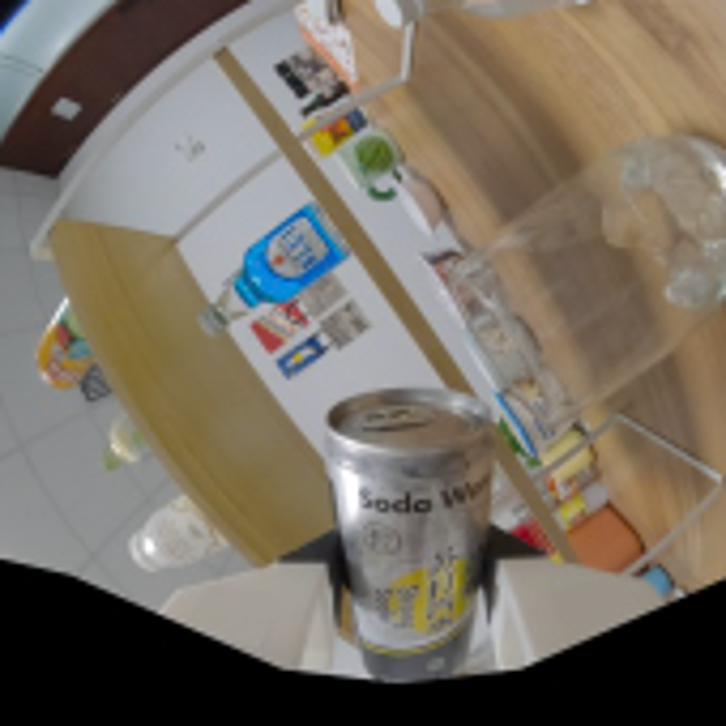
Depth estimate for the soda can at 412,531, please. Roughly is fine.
Maybe 9 cm.
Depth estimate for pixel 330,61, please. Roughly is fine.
Maybe 50 cm.
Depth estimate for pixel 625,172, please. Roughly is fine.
Maybe 8 cm.
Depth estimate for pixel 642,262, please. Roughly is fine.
Maybe 8 cm.
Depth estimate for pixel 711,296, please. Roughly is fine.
Maybe 8 cm.
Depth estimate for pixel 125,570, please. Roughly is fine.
Maybe 124 cm.
